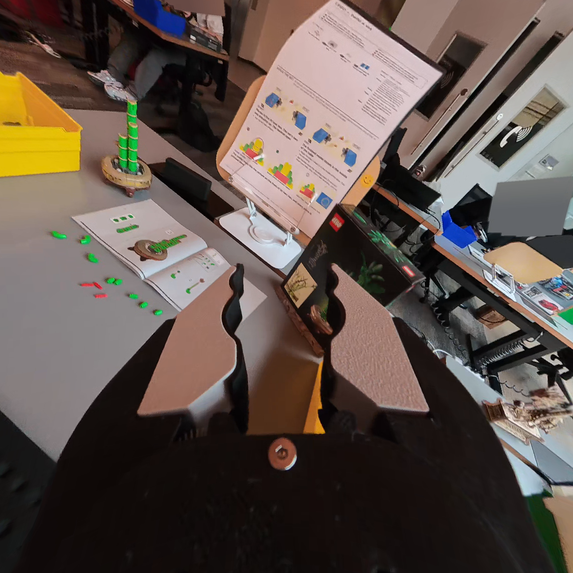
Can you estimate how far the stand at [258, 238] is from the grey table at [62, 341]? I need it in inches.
18.6 inches
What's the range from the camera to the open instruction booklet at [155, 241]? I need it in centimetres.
52.5 centimetres
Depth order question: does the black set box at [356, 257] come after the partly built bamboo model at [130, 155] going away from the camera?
No
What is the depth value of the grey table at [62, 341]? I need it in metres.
0.347 metres
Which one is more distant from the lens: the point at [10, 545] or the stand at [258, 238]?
The stand at [258, 238]
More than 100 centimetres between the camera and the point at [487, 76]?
Yes
